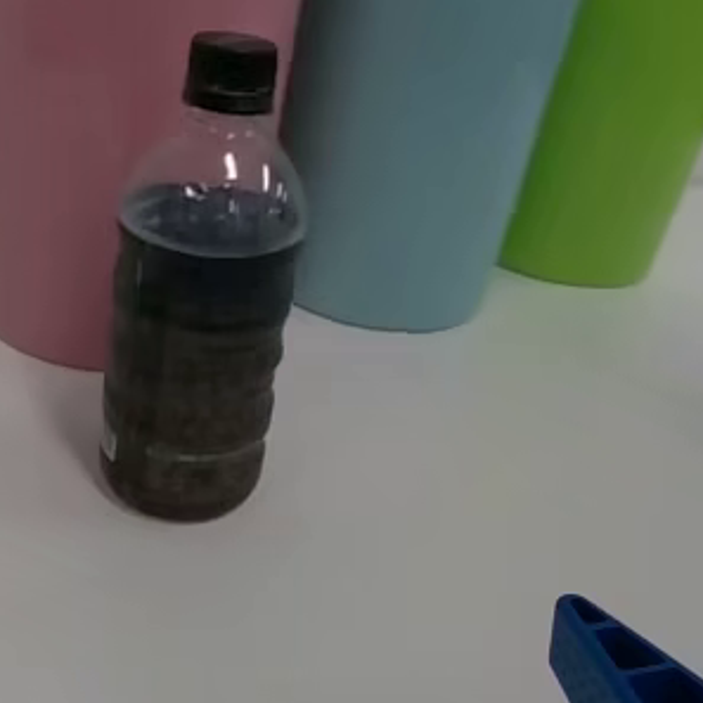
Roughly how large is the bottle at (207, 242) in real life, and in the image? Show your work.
Real span ≈ 18.2 cm
Edge pixels: (159, 514), (245, 37)
Apparent span = √((245 - 159)² + (514 - 37)²) = 485 px
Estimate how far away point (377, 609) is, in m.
0.336
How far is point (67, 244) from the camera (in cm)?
43.4
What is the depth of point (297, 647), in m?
0.315
